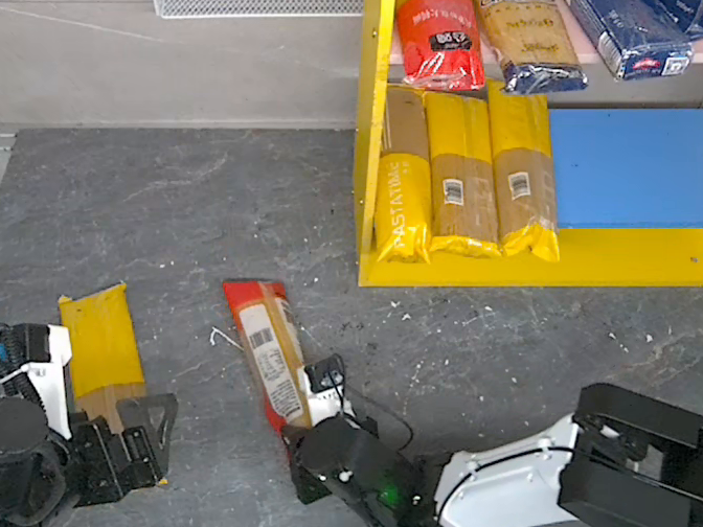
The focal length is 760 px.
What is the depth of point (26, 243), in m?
1.093
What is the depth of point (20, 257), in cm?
107.7
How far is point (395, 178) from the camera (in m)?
0.926
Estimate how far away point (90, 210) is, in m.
1.126
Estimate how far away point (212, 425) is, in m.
0.922
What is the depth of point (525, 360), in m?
0.977
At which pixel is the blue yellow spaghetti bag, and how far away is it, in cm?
(527, 29), 71.1 cm
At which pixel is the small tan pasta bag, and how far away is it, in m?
(106, 371), 0.951 m
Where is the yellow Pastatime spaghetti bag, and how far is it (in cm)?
(405, 182), 92.7 cm
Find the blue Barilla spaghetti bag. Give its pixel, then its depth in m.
(644, 32), 0.690 m
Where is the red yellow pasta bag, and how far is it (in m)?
(440, 46), 0.682 m
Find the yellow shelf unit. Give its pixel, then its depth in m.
(648, 198), 0.944 m
